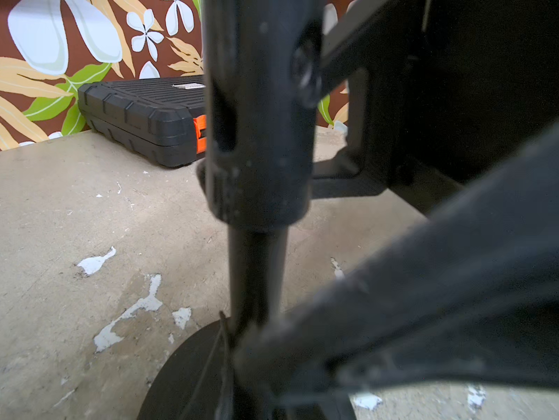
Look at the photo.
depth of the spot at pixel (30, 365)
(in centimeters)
The spot at pixel (30, 365) sits about 12.8 cm away.
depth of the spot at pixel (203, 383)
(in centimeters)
The spot at pixel (203, 383) sits about 6.1 cm away.
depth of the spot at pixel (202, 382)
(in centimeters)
The spot at pixel (202, 382) sits about 6.1 cm away.
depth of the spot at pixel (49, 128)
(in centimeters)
The spot at pixel (49, 128) sits about 40.3 cm away.
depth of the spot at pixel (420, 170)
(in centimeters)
The spot at pixel (420, 170) sits about 9.1 cm away.
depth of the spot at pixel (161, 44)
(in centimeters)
The spot at pixel (161, 44) sits about 56.0 cm away.
